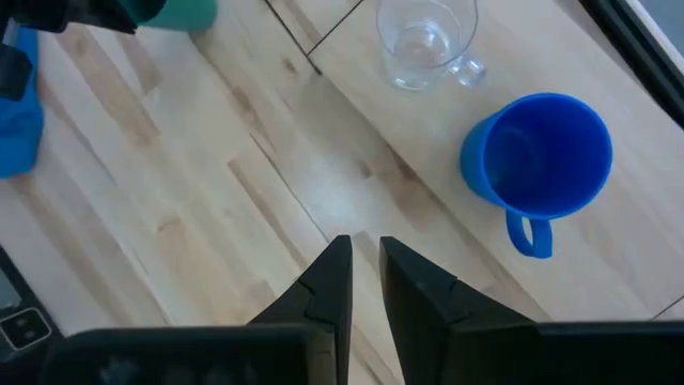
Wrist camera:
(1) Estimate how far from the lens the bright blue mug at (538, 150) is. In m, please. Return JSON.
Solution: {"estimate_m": 0.311}
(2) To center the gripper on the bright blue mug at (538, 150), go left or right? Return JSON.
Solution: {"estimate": "right"}
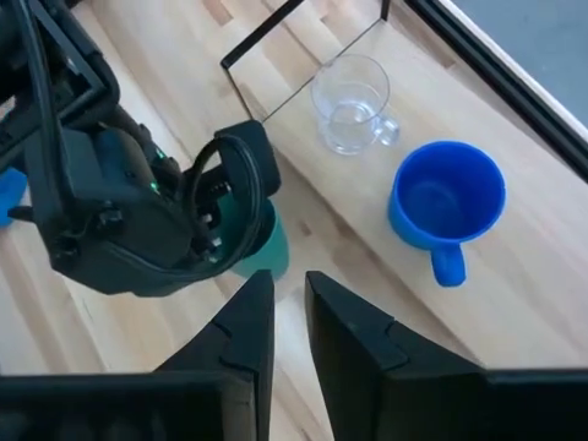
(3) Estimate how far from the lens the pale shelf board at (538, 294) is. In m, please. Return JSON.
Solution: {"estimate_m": 0.378}
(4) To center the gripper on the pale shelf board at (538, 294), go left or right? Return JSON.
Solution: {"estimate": "right"}
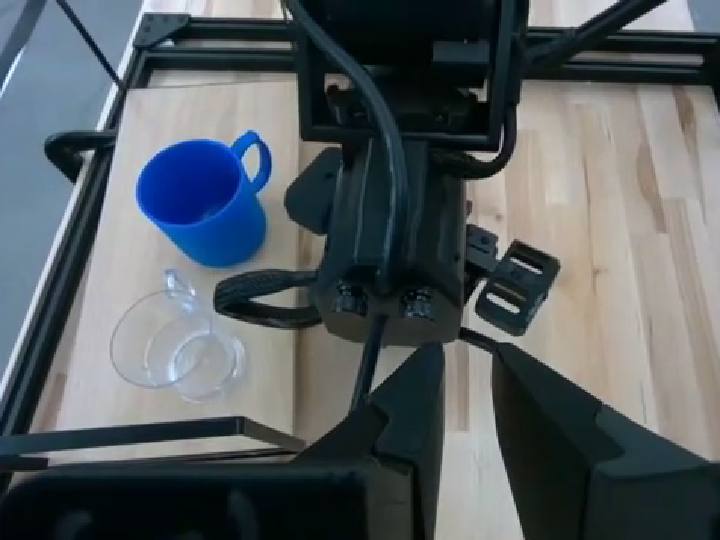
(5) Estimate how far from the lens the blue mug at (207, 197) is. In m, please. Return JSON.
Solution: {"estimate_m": 0.470}
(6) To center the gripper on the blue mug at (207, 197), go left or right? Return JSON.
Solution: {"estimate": "left"}
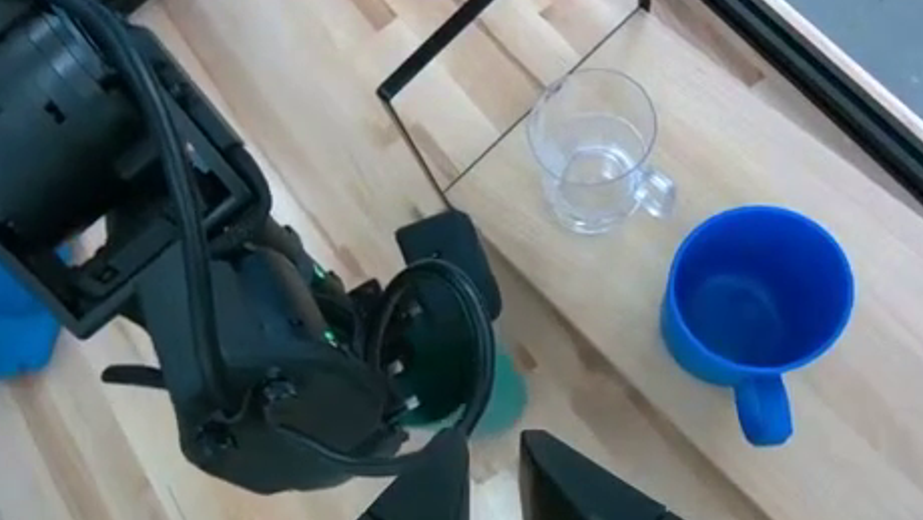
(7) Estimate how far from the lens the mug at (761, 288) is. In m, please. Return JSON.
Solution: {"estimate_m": 0.401}
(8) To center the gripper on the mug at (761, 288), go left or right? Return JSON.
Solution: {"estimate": "right"}
